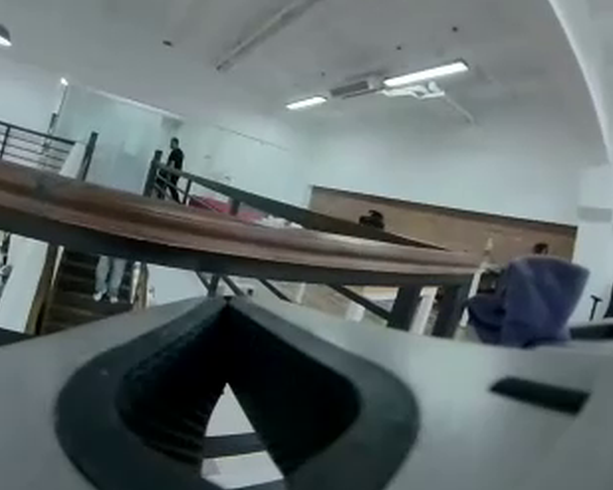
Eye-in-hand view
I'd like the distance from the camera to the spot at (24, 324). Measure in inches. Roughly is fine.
100 in, roughly.

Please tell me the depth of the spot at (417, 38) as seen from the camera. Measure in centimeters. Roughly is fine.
Around 337 cm.

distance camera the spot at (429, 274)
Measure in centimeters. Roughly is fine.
About 70 cm.

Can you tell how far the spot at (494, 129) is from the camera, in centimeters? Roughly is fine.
Depth: 409 cm.

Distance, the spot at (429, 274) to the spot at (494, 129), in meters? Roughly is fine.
Approximately 4.54 m.

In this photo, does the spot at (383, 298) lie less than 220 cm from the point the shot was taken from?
yep

